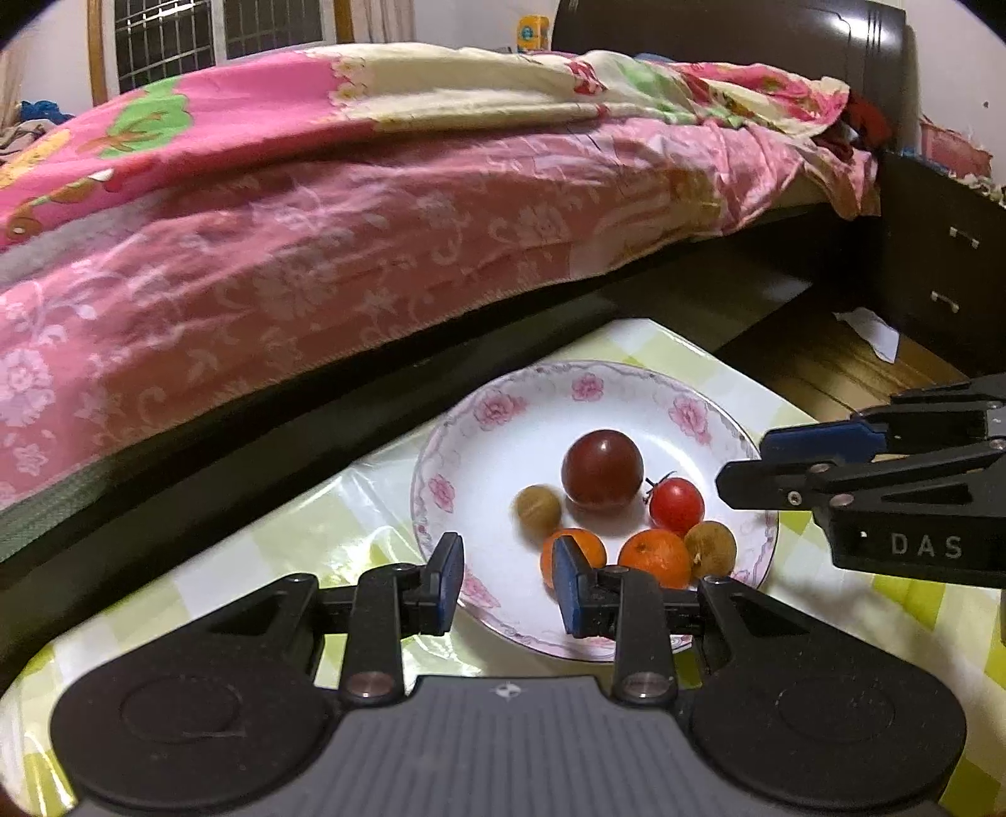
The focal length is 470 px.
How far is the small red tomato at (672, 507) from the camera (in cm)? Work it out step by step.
True span ≈ 2.8 cm
Edges: (653, 523), (697, 488)
Span in pixels = sqrt((697 - 653)^2 + (523 - 488)^2) = 56 px
Distance from the camera = focal length * true span / span in pixels = 470 * 2.8 / 56 = 23.5 cm
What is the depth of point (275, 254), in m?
0.20
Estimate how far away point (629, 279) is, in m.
0.36
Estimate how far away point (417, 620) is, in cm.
10.3
